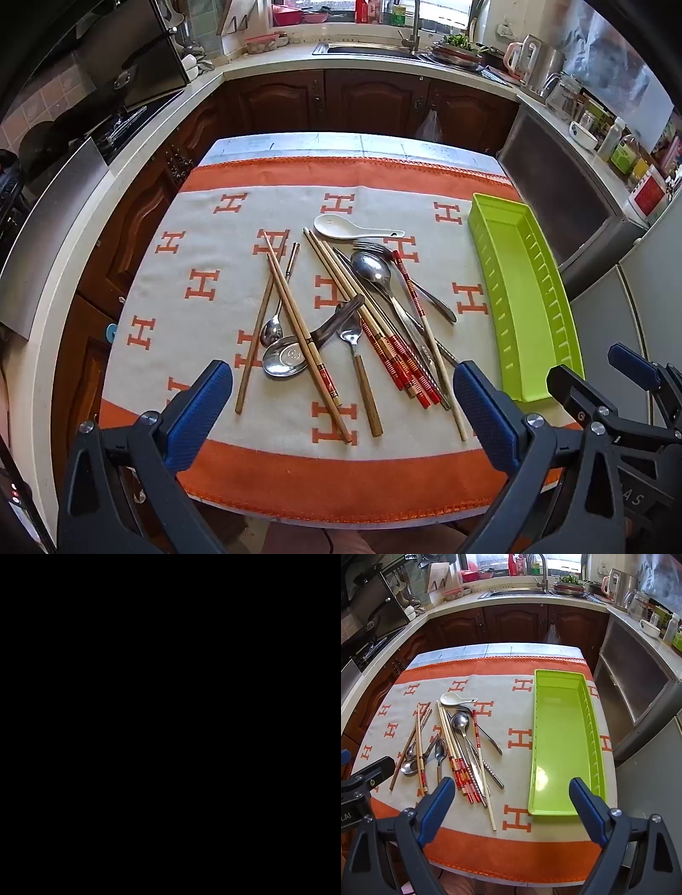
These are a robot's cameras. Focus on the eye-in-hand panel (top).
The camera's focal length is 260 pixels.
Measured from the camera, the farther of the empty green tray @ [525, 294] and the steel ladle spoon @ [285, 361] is the empty green tray.
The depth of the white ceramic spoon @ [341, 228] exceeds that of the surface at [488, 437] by 276 mm.
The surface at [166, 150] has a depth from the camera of 453 mm.
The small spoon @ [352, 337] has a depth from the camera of 280 mm.
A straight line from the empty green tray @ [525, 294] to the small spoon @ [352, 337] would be 258 mm long.
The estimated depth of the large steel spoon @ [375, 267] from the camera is 314 mm.
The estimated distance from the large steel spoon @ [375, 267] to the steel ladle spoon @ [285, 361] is 151 mm.
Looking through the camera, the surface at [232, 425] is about 231 mm away.
